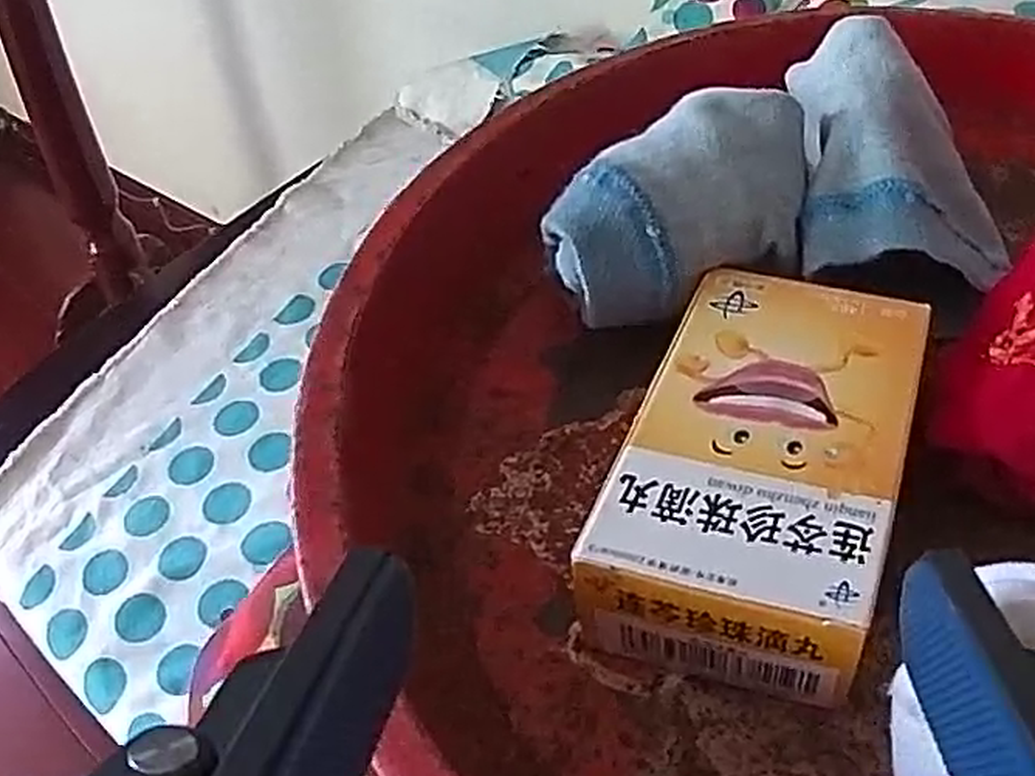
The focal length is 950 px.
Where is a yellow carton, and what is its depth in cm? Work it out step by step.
Location: (733, 538)
Opposite edges: (625, 445), (893, 510)
Span in the image = sqrt((893 - 625)**2 + (510 - 445)**2) = 276 px
Physical span ~ 5.0 cm
Distance from the camera = focal length * physical span / span in the image = 950 * 5.0 / 276 = 17.2 cm
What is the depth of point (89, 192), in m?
0.88
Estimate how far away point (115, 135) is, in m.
1.29
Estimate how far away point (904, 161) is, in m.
0.22
